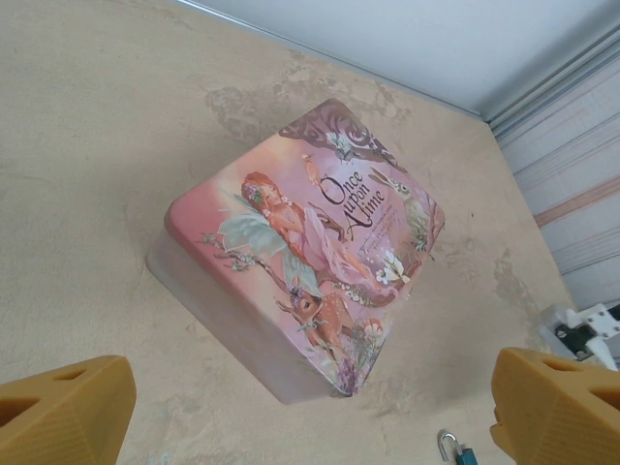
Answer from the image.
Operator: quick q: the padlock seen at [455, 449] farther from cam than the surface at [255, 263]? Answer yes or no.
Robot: Yes
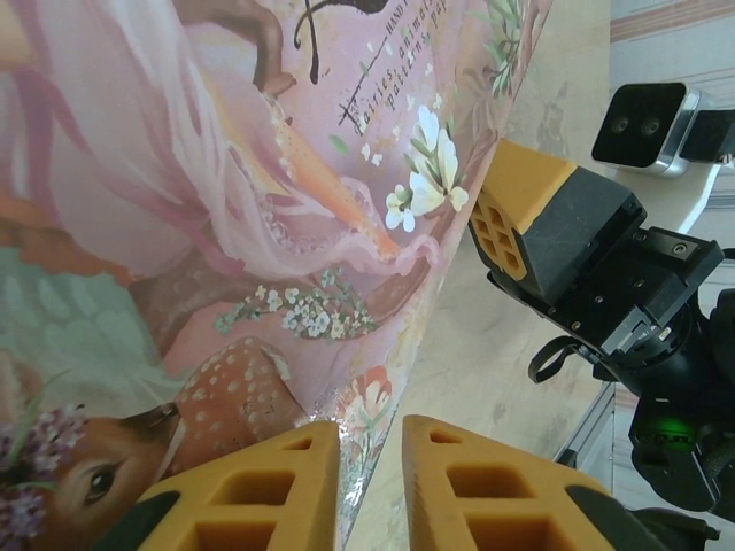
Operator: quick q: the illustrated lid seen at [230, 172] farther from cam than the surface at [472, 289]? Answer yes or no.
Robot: No
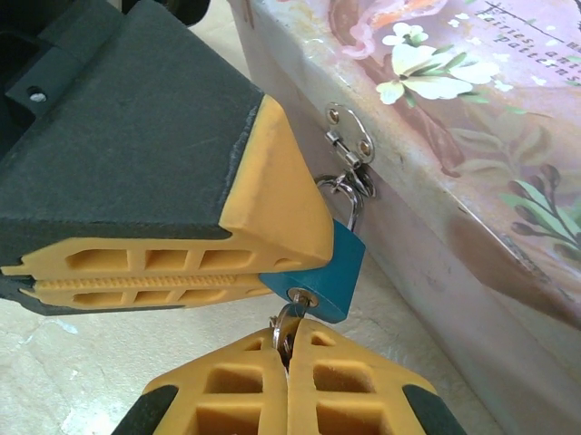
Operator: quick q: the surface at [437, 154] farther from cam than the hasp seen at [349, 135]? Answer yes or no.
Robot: No
